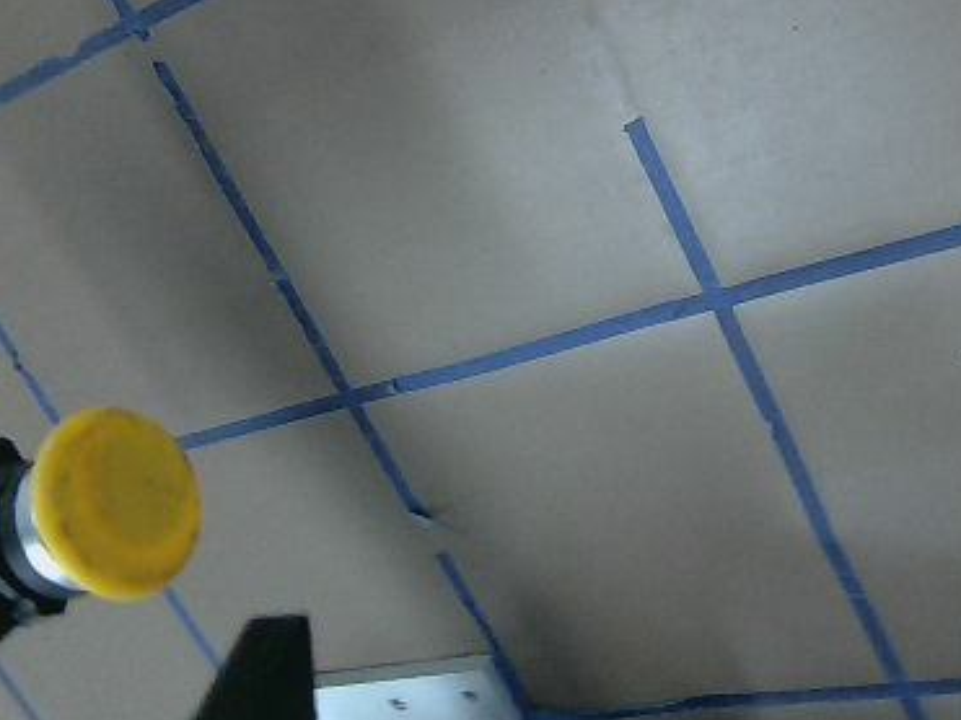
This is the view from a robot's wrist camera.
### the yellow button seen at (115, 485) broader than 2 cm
yep

